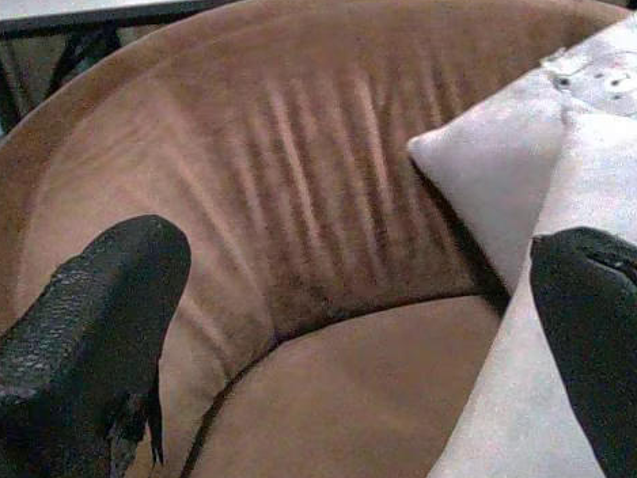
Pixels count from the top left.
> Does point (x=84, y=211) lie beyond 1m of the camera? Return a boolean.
false
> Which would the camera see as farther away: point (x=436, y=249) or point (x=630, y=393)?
point (x=436, y=249)
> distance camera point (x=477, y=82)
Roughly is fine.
approximately 0.63m
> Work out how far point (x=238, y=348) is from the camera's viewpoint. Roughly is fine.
approximately 0.63m
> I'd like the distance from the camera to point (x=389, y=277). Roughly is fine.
approximately 0.68m
